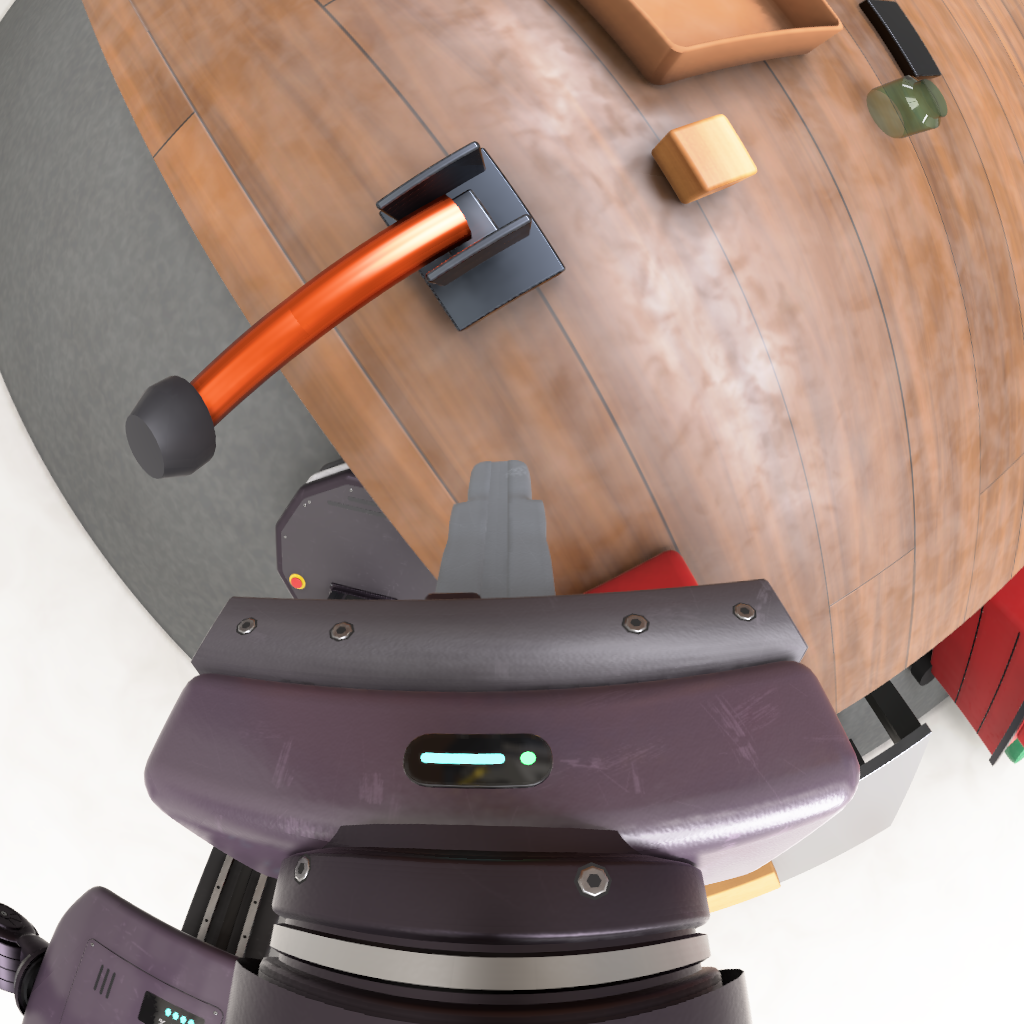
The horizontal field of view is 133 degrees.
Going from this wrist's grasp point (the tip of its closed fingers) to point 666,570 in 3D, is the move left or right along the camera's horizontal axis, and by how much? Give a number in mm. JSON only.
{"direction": "right", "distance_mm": 129}

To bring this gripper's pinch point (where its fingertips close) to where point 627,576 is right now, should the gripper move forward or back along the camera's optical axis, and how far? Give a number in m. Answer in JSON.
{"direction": "forward", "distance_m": 0.202}

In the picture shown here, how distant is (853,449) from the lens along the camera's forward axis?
0.33m

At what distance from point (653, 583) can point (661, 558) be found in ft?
0.10

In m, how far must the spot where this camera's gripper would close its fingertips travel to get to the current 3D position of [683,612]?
0.10

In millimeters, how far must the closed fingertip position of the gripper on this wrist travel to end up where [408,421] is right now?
189

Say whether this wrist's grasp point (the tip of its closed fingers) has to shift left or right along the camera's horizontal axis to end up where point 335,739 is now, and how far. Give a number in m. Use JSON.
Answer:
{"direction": "left", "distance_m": 0.020}

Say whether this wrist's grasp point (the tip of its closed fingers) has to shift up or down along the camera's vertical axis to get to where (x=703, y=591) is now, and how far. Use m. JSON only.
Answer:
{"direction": "down", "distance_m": 0.025}

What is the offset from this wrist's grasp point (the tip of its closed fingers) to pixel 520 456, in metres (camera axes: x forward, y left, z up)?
(0.174, -0.010, 0.033)

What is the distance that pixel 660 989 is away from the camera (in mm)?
23

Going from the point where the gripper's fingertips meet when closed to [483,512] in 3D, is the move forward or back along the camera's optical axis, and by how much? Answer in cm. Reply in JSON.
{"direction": "back", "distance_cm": 3.7}

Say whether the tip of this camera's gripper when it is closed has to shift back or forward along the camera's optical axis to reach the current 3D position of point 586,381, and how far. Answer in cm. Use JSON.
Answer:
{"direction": "forward", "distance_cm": 14.8}

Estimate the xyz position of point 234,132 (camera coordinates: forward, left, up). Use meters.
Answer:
(0.213, 0.226, 0.309)

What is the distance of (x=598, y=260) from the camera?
27.2 cm

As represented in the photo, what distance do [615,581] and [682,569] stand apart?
0.06 m

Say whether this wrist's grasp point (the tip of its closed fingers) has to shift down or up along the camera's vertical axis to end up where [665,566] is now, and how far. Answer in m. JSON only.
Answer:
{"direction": "down", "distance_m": 0.055}

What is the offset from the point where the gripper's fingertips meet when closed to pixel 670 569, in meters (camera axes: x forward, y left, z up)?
(0.177, -0.132, -0.057)

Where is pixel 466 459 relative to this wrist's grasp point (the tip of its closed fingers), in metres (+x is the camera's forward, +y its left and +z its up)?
(0.176, 0.031, 0.031)

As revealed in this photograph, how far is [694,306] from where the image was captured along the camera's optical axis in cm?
28.3
